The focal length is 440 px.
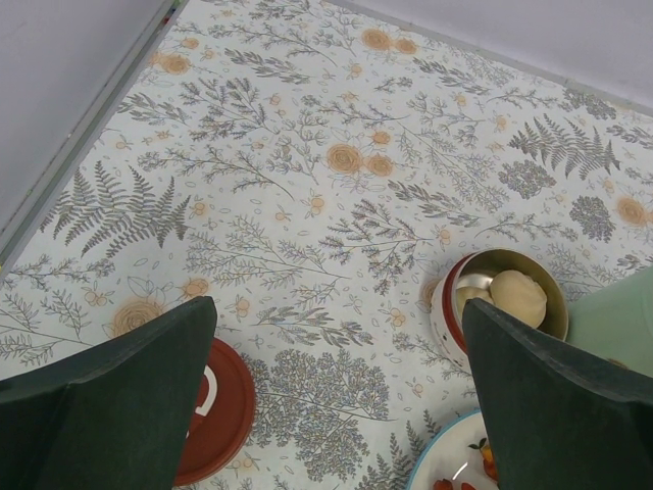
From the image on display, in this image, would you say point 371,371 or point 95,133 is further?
point 95,133

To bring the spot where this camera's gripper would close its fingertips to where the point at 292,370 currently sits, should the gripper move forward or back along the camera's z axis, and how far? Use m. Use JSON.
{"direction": "forward", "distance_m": 0.231}

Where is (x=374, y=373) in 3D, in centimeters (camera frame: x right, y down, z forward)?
(4.4, 11.4, 38.9)

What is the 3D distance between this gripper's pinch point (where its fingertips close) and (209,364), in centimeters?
24.4

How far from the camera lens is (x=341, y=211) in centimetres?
45.5

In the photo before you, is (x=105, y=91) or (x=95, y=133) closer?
(x=95, y=133)

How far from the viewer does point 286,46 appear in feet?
1.789

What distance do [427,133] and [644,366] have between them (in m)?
0.328

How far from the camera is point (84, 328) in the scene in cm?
37.2

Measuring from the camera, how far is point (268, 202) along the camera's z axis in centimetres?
44.8

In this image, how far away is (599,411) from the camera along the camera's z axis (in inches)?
2.67

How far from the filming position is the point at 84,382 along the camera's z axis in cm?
7.8

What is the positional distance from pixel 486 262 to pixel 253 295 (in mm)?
218

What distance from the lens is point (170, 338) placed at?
113 millimetres

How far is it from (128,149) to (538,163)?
1.529 ft

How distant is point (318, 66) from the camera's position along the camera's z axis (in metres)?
0.539

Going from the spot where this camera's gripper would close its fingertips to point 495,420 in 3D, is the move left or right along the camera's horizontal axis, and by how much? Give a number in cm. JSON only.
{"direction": "right", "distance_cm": 4.1}

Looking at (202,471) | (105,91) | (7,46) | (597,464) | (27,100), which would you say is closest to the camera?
(597,464)

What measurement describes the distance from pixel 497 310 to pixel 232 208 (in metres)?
0.350

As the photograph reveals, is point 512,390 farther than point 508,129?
No

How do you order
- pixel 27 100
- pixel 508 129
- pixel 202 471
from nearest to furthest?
pixel 202 471 → pixel 27 100 → pixel 508 129

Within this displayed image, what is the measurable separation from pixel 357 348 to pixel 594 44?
52.3 centimetres

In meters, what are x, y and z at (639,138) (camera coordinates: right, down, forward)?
(0.426, -0.145, 0.574)

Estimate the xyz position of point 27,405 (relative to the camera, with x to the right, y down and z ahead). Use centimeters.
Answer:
(-4.3, 2.3, 6.4)

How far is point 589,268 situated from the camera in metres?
0.470

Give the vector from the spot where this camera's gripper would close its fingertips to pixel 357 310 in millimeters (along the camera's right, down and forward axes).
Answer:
(25, 42, 263)

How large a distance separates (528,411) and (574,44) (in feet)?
2.116
